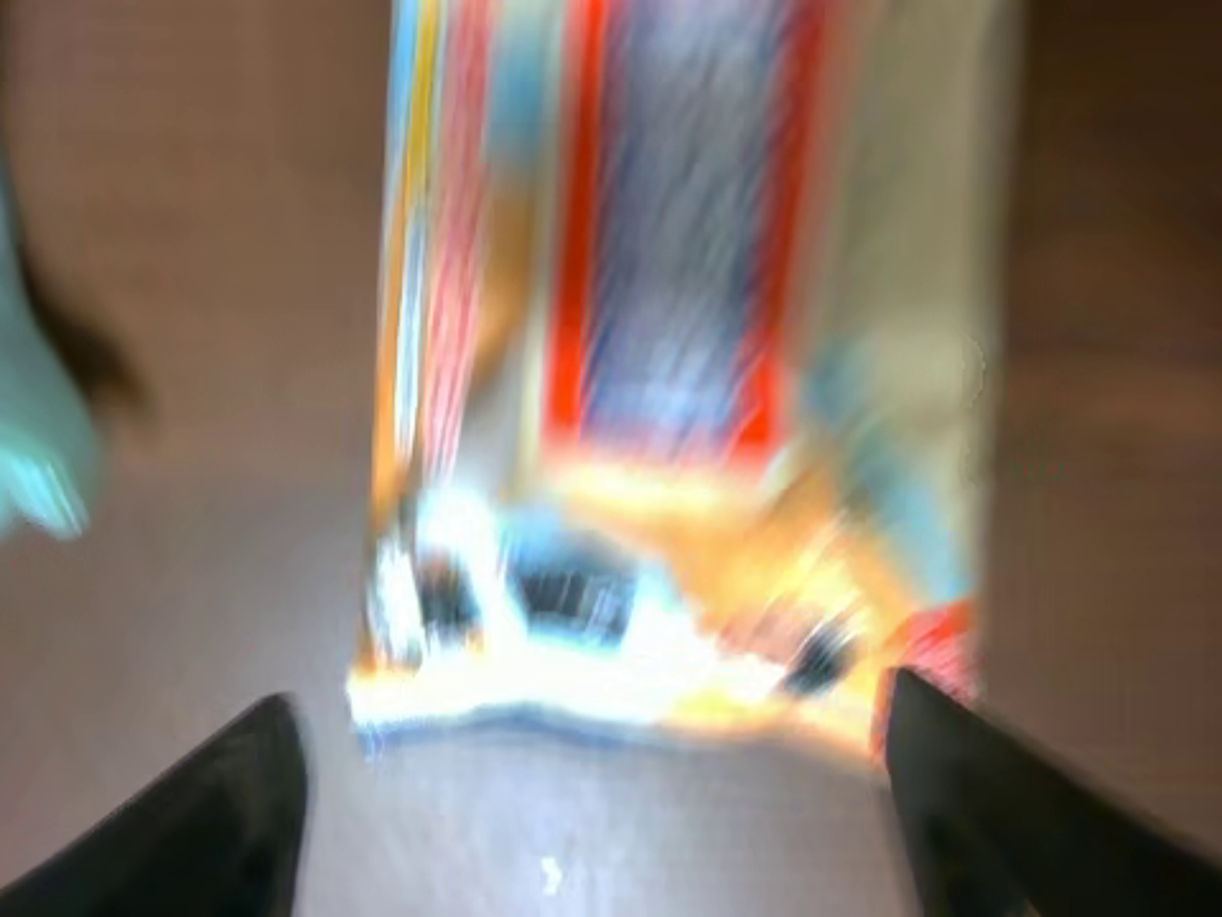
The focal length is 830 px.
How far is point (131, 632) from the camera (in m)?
0.19
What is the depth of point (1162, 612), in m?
0.18
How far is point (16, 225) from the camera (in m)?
0.18
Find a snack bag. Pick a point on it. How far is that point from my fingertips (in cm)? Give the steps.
Where the fingertips would meet: pixel (571, 758), depth ≈ 9.5 cm
Snack bag: pixel (686, 365), depth ≈ 17.9 cm
Ahead = object depth - fingertip depth = 17.9 - 9.5 = 8.4 cm
Right of the fingertips ≈ 2.5 cm
Down from the fingertips ≈ -5.4 cm
Straight-line distance = sqrt(ahead^2 + right^2 + down^2) = sqrt(8.4^2 + 2.5^2 + (-5.4)^2) = 10.3 cm
